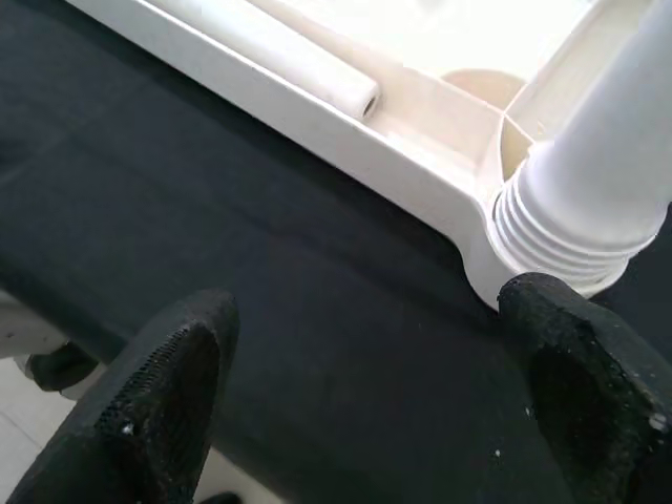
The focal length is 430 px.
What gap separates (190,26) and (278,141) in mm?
79

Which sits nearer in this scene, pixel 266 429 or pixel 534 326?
pixel 534 326

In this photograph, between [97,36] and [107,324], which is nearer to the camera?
[107,324]

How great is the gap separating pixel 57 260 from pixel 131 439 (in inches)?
7.67

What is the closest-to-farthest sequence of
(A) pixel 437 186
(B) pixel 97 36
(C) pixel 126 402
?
(C) pixel 126 402 < (A) pixel 437 186 < (B) pixel 97 36

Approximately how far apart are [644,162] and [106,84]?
286mm

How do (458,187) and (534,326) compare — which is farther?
(458,187)

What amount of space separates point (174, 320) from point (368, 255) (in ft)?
0.506

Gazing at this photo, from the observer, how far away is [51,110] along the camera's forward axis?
0.840 feet

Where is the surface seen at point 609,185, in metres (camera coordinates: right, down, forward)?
(0.094, -0.021, 0.145)

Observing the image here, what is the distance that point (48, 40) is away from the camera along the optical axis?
0.924 ft

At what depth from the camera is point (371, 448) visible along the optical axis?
185 mm

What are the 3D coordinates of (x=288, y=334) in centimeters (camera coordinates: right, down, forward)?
(-2.3, 4.2, 20.4)

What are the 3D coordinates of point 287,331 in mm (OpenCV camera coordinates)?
(-24, 40, 205)

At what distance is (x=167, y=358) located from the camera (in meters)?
0.068

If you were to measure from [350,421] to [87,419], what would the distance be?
0.484 ft

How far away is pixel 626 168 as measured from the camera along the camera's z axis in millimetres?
137

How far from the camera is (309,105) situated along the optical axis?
0.216 meters

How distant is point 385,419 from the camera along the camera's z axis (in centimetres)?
19.0

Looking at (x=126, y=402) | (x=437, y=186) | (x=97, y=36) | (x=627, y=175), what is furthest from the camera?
(x=97, y=36)

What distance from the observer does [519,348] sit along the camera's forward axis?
89mm

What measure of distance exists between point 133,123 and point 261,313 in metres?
0.144

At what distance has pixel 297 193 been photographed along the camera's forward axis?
9.33 inches
